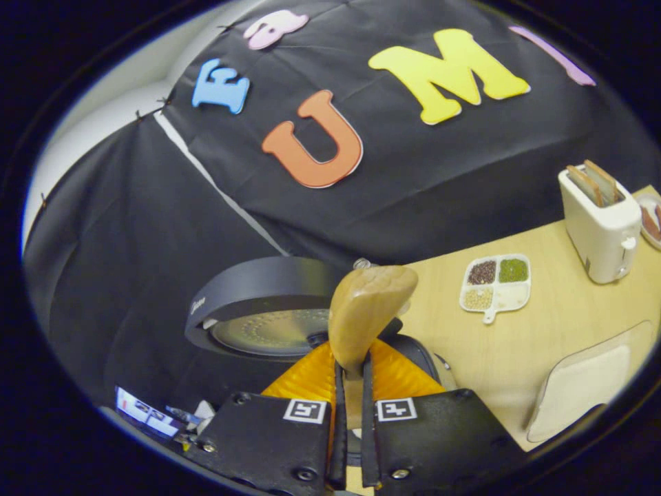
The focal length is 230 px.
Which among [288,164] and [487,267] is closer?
[487,267]

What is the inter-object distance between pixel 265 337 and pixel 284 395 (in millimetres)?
203

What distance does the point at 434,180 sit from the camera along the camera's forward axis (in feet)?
1.758

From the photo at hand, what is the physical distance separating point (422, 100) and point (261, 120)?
51.7 centimetres

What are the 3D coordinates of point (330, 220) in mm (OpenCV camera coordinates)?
(1, -109, 761)

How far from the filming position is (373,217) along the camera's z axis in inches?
27.26

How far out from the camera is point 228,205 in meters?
0.855

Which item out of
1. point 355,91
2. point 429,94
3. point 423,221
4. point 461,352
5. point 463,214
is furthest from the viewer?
point 423,221

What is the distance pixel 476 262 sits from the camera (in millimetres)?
477

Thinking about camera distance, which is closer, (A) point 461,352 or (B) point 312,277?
(B) point 312,277

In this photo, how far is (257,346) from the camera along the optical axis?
267 millimetres

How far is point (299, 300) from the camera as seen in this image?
0.501 ft

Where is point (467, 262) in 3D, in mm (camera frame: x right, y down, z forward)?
(363, 44, 509)

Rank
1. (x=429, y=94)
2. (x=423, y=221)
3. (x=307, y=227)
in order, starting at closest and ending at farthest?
(x=429, y=94) → (x=423, y=221) → (x=307, y=227)

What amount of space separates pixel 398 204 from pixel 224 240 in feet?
2.135

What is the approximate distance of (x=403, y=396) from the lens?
7.0cm

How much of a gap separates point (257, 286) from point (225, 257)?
733mm

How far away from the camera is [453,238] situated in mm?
609

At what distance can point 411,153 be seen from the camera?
523 millimetres

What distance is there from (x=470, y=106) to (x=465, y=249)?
458 mm

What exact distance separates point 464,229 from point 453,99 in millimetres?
433

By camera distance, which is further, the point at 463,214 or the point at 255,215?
the point at 255,215

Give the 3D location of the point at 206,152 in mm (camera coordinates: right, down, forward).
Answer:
(-529, -455, 747)
